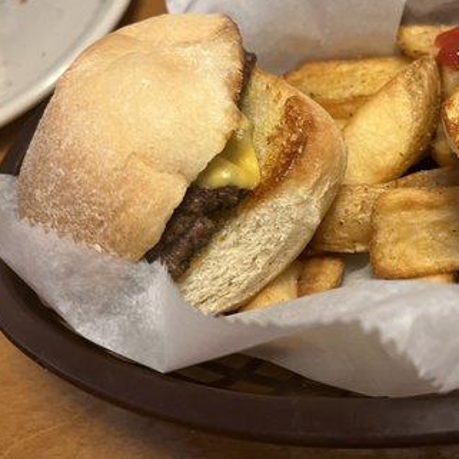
Is the gap between the camera and the thick cut french fry located at (439, 233) smaller than 61 cm? Write 1 for yes and 0 for no.
Answer:
1
What is the distance between the camera and the burger top bun located at (133, 129)?
Answer:
That's 35.2 cm.
The slider burger located at (182, 158) — depth?
Answer:
Close to 34.8 cm.
Work out how far the yellow cheese is from the camera's viewpoint.
Answer:
About 36.2 cm from the camera.
I'd like to know the distance between the thick cut french fry located at (439, 233) and the yellow cheese located at (233, 162).
Answer:
About 6.1 cm apart.
